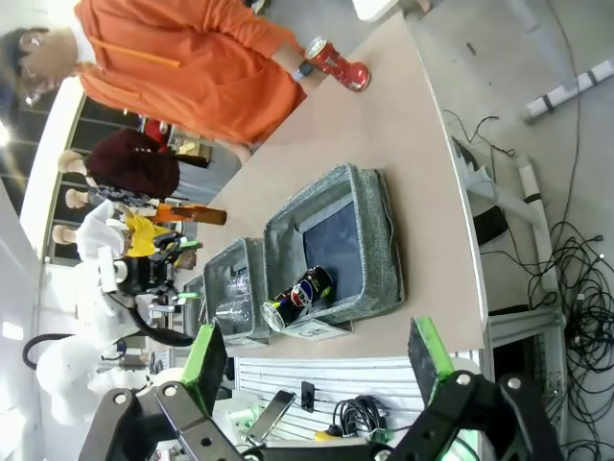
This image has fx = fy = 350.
**Question:** What's the camera-distance offset of the spot at (210,254) beyond the spot at (235,420) (cm)?
**Answer:** 19.6

**Question:** What's the camera-distance offset of the spot at (247,78) beyond the spot at (488,426) (cm)?
**Answer:** 76.6

**Question:** What's the camera-distance offset of the spot at (17,121) beyond the spot at (370,353) (cm)?
**Answer:** 391.3

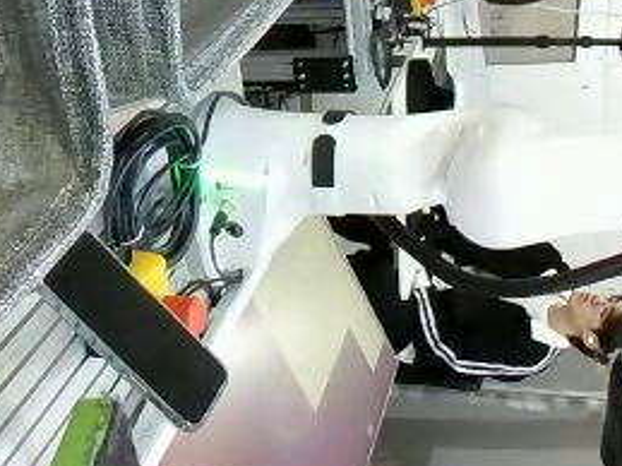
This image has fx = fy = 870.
**Question:** What's the camera-distance offset of the spot at (479,78) beyond the spot at (323,411) (cm)?
**Answer:** 219.1

**Question:** What's the camera-distance offset of the spot at (491,34) beyond the spot at (94,174) (cm)?
**Answer:** 236.7

**Question:** What's the camera-distance offset of the spot at (428,174) beyond the spot at (78,464) (cm)?
**Answer:** 76.6

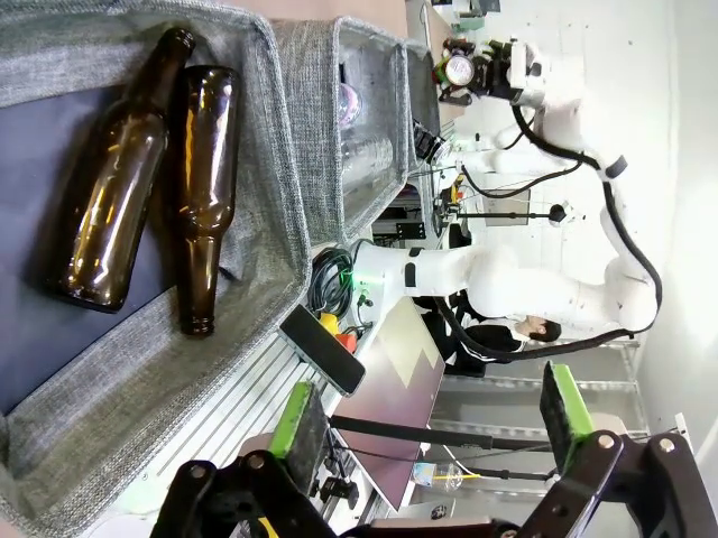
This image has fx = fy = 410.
**Question:** What's the camera-distance offset of the spot at (606,250) beyond the spot at (274,101) (cm)?
**Answer:** 273.9

**Question:** What's the camera-distance offset of the spot at (562,219) beyond the spot at (430,279) (cm)?
**Answer:** 116.5

**Question:** What's the camera-distance offset of the spot at (674,308) beyond the spot at (380,31) (cm)?
**Answer:** 228.1

